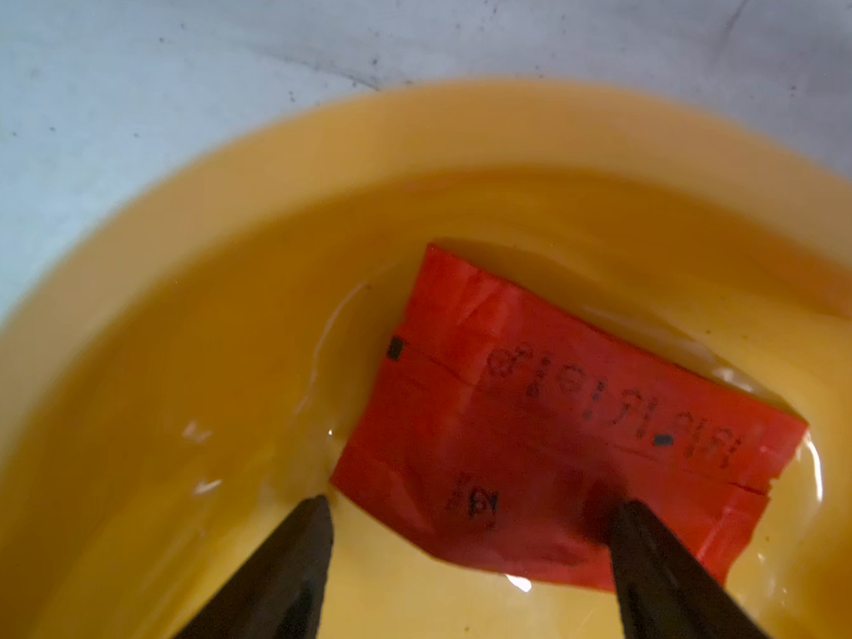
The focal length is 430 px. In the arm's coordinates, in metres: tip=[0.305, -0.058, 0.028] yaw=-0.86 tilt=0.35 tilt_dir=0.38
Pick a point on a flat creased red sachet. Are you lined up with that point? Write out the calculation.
Flat creased red sachet: pixel (535, 409)
Going straight down, the gripper lands at: (476, 524)
Gap right in the picture ≈ 0.011 m
Gap up in the picture ≈ 0.027 m
Picture right, in the arm's axes = (cos(yaw), sin(yaw)) = (cos(-0.86), sin(-0.86)) = (0.652, -0.758)
Picture up, in the arm's axes = (-sin(yaw), cos(yaw)) = (0.758, 0.652)
Move = gap right × picture right + gap up × picture up = 0.011 × (0.652, -0.758) + 0.027 × (0.758, 0.652) = (0.028, 0.009) m
Goal = tip + move = (0.305, -0.058) + (0.028, 0.009) = (0.333, -0.049) m
Length of the move = √(0.028² + 0.009²) = 0.029 m
Lined up (within 0.02 m)? 0.029 ≥ 0.02, so no
